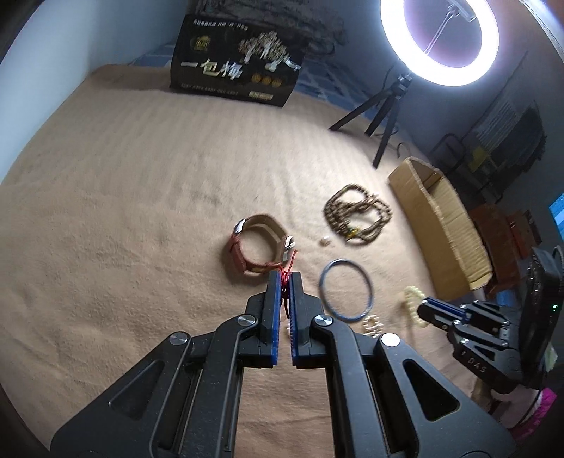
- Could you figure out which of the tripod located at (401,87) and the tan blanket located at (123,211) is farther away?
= tripod
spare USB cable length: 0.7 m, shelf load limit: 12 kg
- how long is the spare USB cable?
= 0.7 m
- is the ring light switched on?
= Yes, it's lit.
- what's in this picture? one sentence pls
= A tan cloth-covered table with bracelet-like rings, a braided brown cord and small pale strands on it, plus a black printed box, a wooden box and a lit ring light, with black robot grippers in view.
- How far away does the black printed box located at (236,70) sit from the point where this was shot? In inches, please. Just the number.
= 12.0
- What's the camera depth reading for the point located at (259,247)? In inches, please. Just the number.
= 8.1
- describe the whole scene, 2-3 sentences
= Jewelry-like items, including a copper-coloured open cuff, a thin dark ring and a braided brown cord, are spread on a tan cloth surface. A black printed box sits at the far end, with a lit ring light on a tripod and an open wooden box toward the right. Black gripper fingers reach in from the bottom, and another black robot gripper at the right is by a small white strand.
